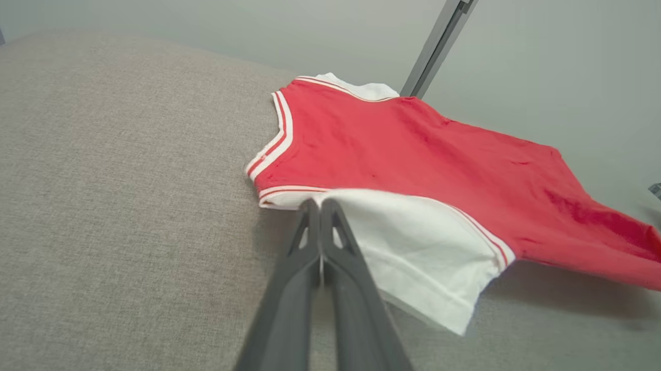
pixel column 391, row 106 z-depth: 42.3 centimetres
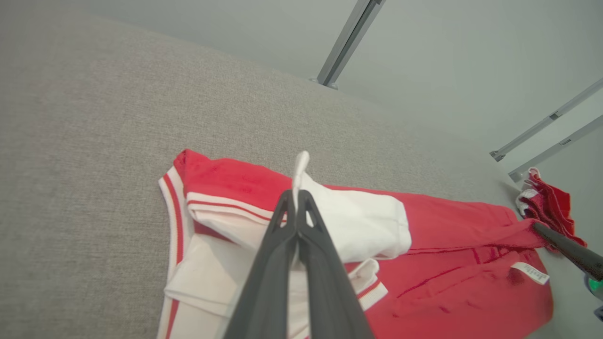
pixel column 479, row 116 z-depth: 90.9 centimetres
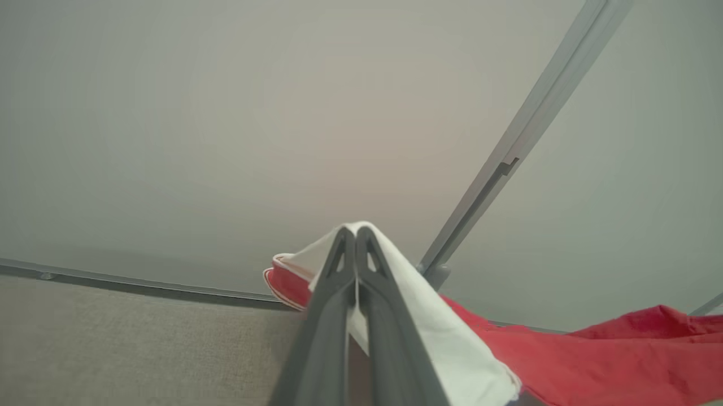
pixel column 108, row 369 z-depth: 16.3 centimetres
